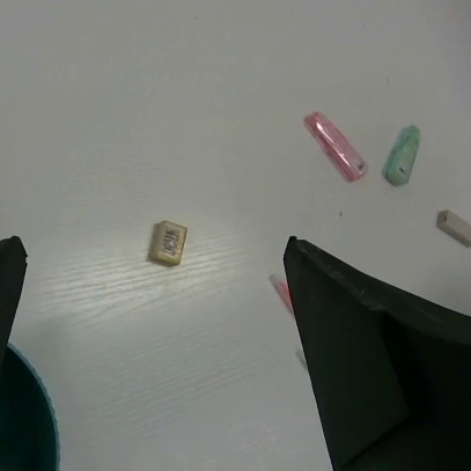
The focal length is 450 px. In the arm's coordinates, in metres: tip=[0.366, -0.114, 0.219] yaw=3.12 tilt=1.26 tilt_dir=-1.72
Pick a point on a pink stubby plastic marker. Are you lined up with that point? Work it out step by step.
Pink stubby plastic marker: at (350, 163)
Spot straight below the gripper: (55, 315)
Gap right in the picture: about 0.290 m
Gap up in the picture: about 0.164 m
Picture right, in the arm's axes = (cos(yaw), sin(yaw)) = (cos(3.12), sin(3.12)) = (-1.000, 0.022)
Picture up, in the arm's axes = (-sin(yaw), cos(yaw)) = (-0.022, -1.000)
Move = gap right * picture right + gap up * picture up = 0.290 * (-1.000, 0.022) + 0.164 * (-0.022, -1.000) = (-0.294, -0.158) m
Goal = tip + move = (0.366, -0.114) + (-0.294, -0.158) = (0.072, -0.272) m
Distance to move = sqrt((-0.294)^2 + (-0.158)^2) = 0.334 m
Lined up (within 0.02 m)? 0.334 >= 0.02, so no
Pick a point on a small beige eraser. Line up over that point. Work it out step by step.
Small beige eraser: at (167, 244)
Spot straight below the gripper: (55, 315)
Gap right in the picture: about 0.085 m
Gap up in the picture: about 0.060 m
Picture right, in the arm's axes = (cos(yaw), sin(yaw)) = (cos(3.12), sin(3.12)) = (-1.000, 0.022)
Picture up, in the arm's axes = (-sin(yaw), cos(yaw)) = (-0.022, -1.000)
Move = gap right * picture right + gap up * picture up = 0.085 * (-1.000, 0.022) + 0.060 * (-0.022, -1.000) = (-0.086, -0.058) m
Goal = tip + move = (0.366, -0.114) + (-0.086, -0.058) = (0.280, -0.172) m
Distance to move = sqrt((-0.086)^2 + (-0.058)^2) = 0.104 m
Lined up before the move (within 0.02 m)? 0.104 >= 0.02, so no
